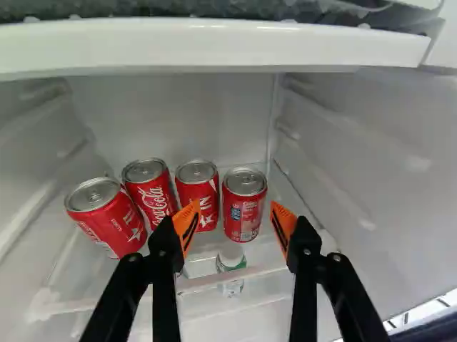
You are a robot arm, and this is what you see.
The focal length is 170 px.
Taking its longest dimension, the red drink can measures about 0.107 m.
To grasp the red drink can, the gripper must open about 0.052 m.
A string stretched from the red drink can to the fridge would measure 0.254 m.
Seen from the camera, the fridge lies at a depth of 0.341 m.
